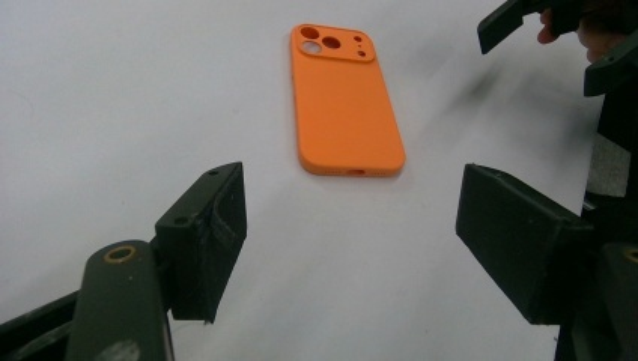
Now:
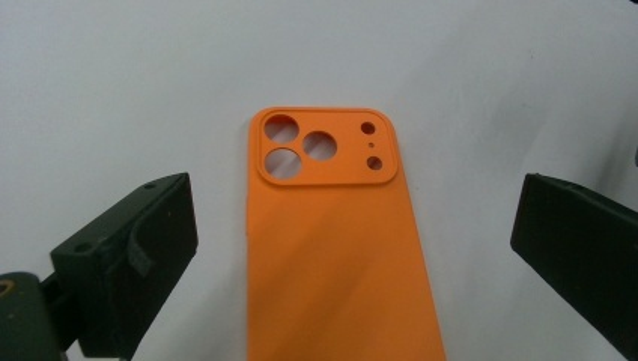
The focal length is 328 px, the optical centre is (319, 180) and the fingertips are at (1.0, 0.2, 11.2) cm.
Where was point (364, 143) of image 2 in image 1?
[356, 44]
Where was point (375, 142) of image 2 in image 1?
[361, 45]
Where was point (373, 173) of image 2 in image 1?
[361, 57]
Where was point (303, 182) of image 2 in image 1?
[323, 55]
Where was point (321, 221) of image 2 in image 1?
[333, 73]
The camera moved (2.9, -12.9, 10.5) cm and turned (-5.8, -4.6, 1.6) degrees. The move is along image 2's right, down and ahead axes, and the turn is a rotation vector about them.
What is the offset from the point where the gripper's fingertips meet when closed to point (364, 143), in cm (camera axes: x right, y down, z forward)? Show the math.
Match in image 1: (356, 44)
Lens distortion: small
Corrected for the turn = (356, 44) rotated by (5.8, 4.6, -1.6) degrees = (381, 0)
Parallax in y = 0 − 143 = -143 px
Pixels from centre = 0 − 180 = -180 px
Depth = (focal length × move down − pixels from centre × move ahead) ÷ parallax = (328 × (-12.9) − (-180) × 10.5) ÷ (-143) = (-4231.2 − (-1890)) ÷ (-143) = -2341.2 ÷ (-143) = 16.4 cm
Right of the camera = (x − centre x) × depth ÷ focal length = (364 − 319) × 16.4 ÷ 328 = 2.2 cm
Down from the camera = (y − centre y) × depth ÷ focal length = (143 − 180) × 16.4 ÷ 328 = -1.8 cm
Offset = (right, down, depth) − fingertips = (2.2, -1.8, 16.4) − (1.0, 0.2, 11.2) = (1.2, -2.0, 5.2) cm
Between the fingers? no
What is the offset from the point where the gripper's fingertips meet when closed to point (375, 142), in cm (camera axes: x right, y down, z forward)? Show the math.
Match in image 1: (361, 45)
Lens distortion: small
Corrected for the turn = (361, 45) rotated by (5.8, 4.6, -1.6) degrees = (386, 1)
Parallax in y = 1 − 142 = -141 px
Pixels from centre = 1 − 180 = -179 px
Depth = (focal length × move down − pixels from centre × move ahead) ÷ parallax = (328 × (-12.9) − (-179) × 10.5) ÷ (-141) = (-4231.2 − (-1879.5)) ÷ (-141) = -2351.7 ÷ (-141) = 16.7 cm
Right of the camera = (x − centre x) × depth ÷ focal length = (375 − 319) × 16.7 ÷ 328 = 2.9 cm
Down from the camera = (y − centre y) × depth ÷ focal length = (142 − 180) × 16.7 ÷ 328 = -1.9 cm
Offset = (right, down, depth) − fingertips = (2.9, -1.9, 16.7) − (1.0, 0.2, 11.2) = (1.9, -2.1, 5.5) cm
Between the fingers? no
